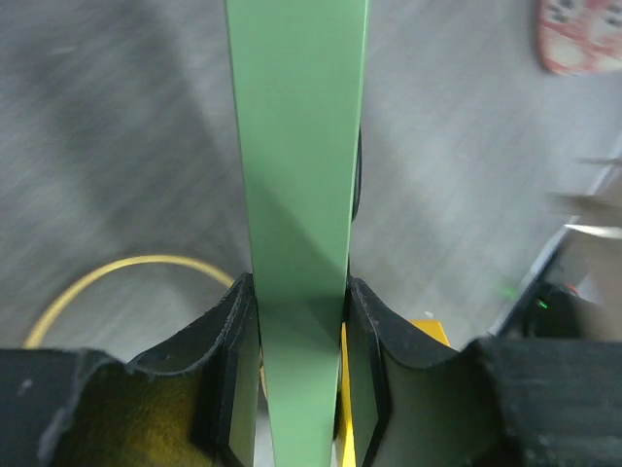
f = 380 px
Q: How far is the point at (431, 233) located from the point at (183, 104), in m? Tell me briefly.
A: The real-world distance between the point at (431, 233) and the point at (183, 104) is approximately 0.192 m.
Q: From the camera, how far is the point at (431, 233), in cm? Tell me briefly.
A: In camera coordinates, the point at (431, 233) has a depth of 28.1 cm.
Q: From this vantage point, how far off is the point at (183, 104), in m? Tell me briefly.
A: The point at (183, 104) lies at roughly 0.168 m from the camera.
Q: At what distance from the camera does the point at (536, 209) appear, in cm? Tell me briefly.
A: The estimated depth of the point at (536, 209) from the camera is 35.8 cm.
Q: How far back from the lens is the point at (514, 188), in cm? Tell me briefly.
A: In this image, the depth of the point at (514, 188) is roughly 32.9 cm.
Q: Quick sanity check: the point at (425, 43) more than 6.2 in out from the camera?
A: Yes.
